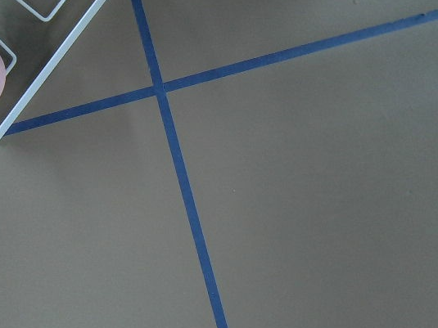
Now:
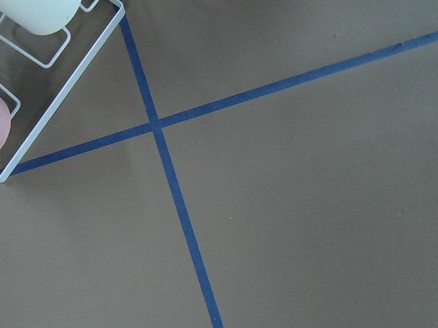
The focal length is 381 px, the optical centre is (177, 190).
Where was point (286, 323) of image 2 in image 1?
[284, 299]
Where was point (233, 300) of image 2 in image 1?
[232, 274]
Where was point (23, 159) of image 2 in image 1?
[18, 119]
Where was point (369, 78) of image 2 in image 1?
[388, 50]
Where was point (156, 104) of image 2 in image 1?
[161, 66]
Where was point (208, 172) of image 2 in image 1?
[212, 142]
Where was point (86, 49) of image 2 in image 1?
[88, 3]
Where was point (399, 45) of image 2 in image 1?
[422, 16]
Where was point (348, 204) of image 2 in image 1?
[356, 181]
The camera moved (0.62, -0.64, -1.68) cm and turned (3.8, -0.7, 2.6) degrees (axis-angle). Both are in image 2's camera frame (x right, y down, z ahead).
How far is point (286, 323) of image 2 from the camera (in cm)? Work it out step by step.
Match in image 1: (284, 299)
Lens distortion: small
With the camera's turn undone = (284, 299) rotated by (-3.8, 0.7, -2.6) degrees = (297, 322)
Shift in x = 297 - 286 = 11 px
Pixels from centre = 297 - 177 = 120 px
Depth = (focal length * move right - pixels from centre * move ahead) / shift = (381 * 0.62 - 120 * (-1.68)) / 11 = (236.22 - (-201.6)) / 11 = 437.82 / 11 = 39.8 cm
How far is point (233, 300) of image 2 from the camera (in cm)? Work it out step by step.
Match in image 1: (232, 274)
Lens distortion: small
With the camera's turn undone = (232, 274) rotated by (-3.8, 0.7, -2.6) degrees = (242, 298)
Shift in x = 242 - 233 = 9 px, too small to triangulate
Estimated depth ~ 40.9 cm
